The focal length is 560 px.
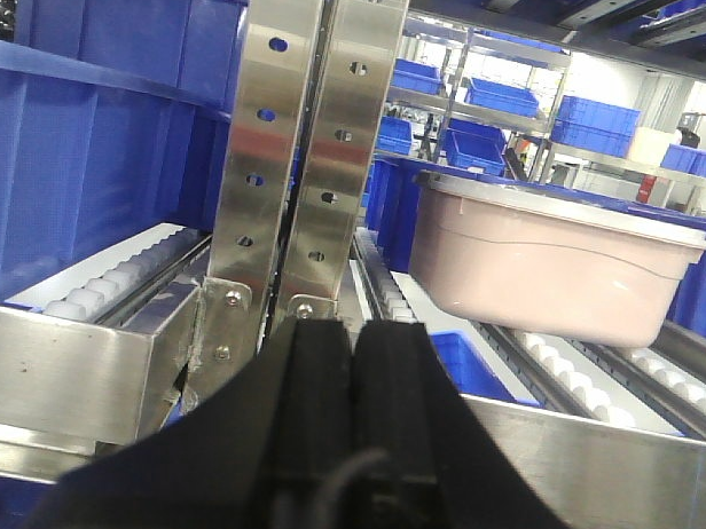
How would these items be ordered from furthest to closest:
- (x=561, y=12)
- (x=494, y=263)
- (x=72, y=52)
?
(x=561, y=12) → (x=72, y=52) → (x=494, y=263)

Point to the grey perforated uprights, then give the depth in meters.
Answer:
(296,135), 0.403 meters

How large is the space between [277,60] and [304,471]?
1.177 feet

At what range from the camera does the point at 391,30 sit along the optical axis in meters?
0.398

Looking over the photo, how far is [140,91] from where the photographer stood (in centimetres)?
48.3

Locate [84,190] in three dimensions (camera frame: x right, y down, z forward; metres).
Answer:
(-0.211, -0.058, 0.437)

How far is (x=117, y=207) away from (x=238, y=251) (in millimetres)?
176

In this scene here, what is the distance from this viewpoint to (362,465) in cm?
7.3

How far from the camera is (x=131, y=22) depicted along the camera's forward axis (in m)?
0.789

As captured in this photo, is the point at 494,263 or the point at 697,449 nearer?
the point at 697,449

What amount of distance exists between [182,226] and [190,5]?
307mm

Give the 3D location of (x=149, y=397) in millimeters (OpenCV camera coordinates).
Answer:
(-120, 79, 336)

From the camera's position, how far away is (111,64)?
2.576 ft

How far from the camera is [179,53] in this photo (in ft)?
2.623

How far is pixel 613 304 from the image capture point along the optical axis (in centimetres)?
62.0

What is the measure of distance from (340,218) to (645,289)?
37.4cm

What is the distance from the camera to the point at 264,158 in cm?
40.7
